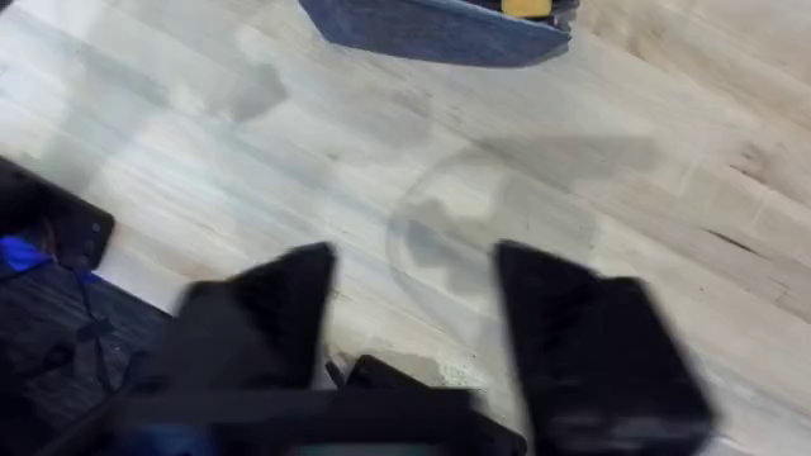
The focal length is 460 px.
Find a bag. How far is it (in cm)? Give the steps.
Pixel: (436, 29)
Opposite edges: (321, 34), (570, 34)
Apparent span = 570 − 321 = 249 px
True span ≈ 21.7 cm
Distance from the camera = focal length × true span / apparent span = 460 × 21.7 / 249 = 40.1 cm
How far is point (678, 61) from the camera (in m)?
0.415
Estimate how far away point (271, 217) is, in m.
0.477
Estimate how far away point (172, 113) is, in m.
0.469
